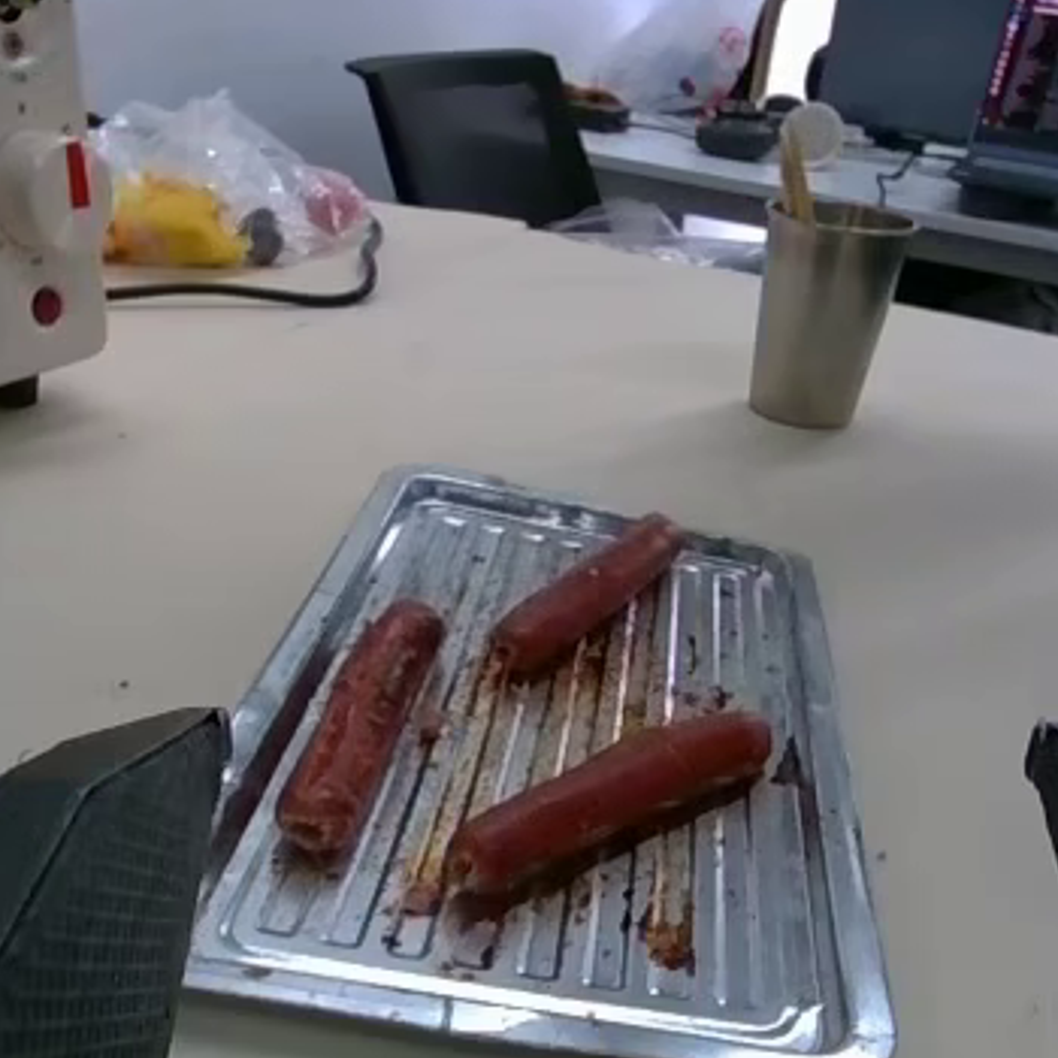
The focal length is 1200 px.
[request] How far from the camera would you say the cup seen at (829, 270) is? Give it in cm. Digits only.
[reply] 50.7
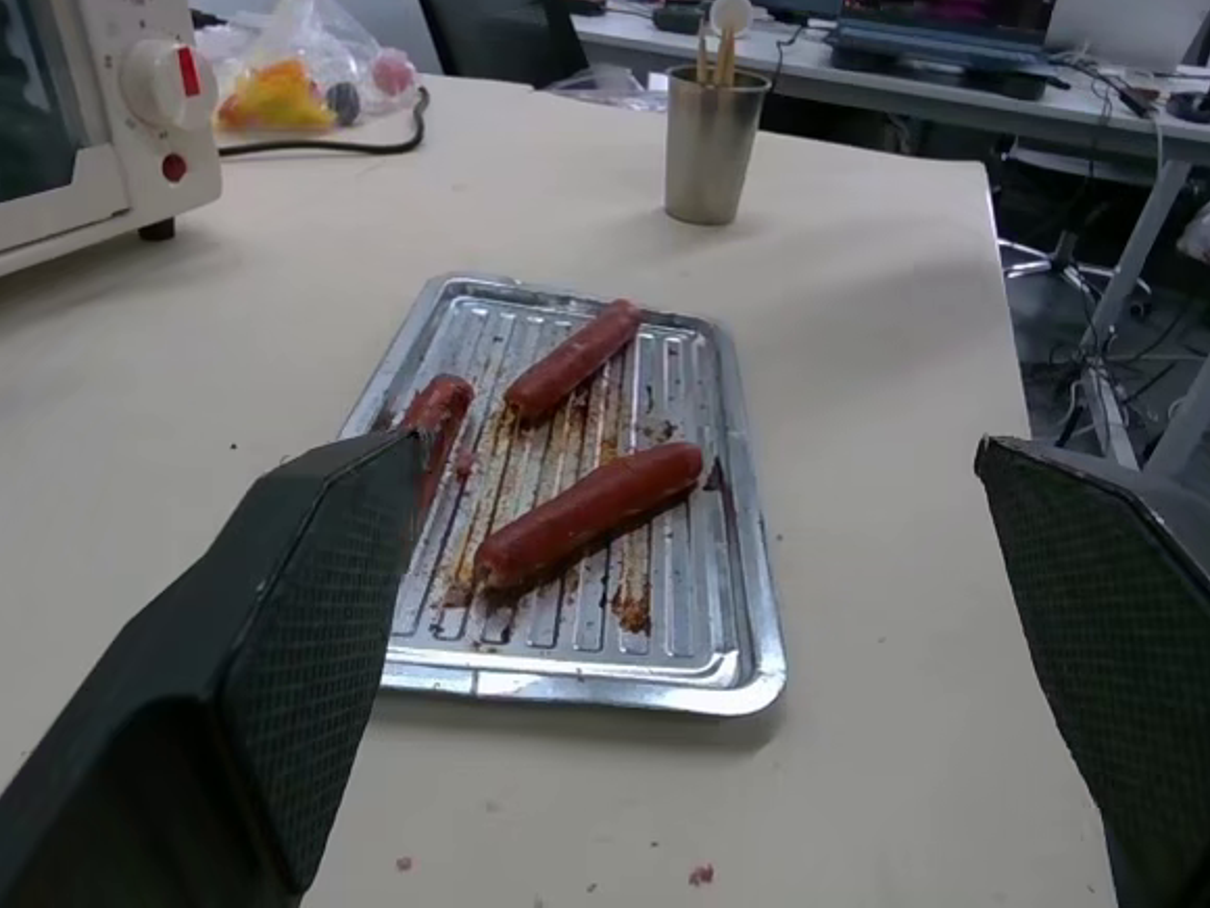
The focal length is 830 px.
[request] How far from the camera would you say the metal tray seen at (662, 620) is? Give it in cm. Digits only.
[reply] 23.1
